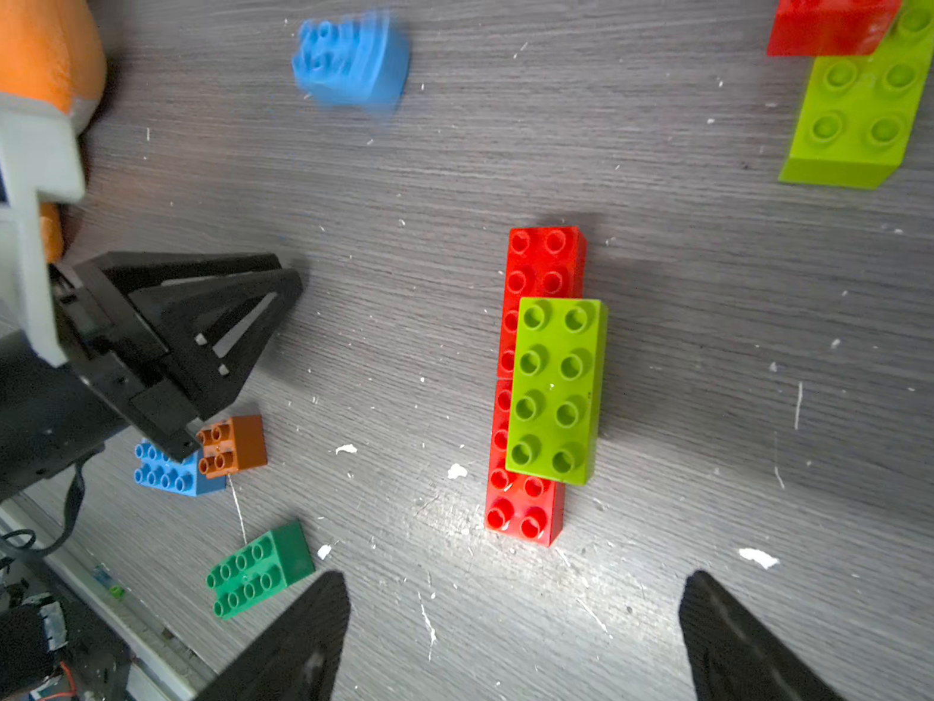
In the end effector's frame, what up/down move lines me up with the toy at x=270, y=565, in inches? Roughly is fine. Down by 5 inches
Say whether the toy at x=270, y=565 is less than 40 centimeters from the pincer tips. Yes
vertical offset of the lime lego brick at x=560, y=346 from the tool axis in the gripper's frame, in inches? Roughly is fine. Up by 1 inch
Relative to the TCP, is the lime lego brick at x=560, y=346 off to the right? Yes
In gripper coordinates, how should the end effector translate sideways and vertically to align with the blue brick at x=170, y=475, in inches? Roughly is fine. Left by 9 inches, down by 4 inches
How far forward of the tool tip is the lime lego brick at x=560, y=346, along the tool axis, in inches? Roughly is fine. Around 3 inches
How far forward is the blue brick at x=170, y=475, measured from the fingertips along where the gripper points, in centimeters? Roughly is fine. Around 15 centimeters
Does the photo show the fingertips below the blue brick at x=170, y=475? Yes
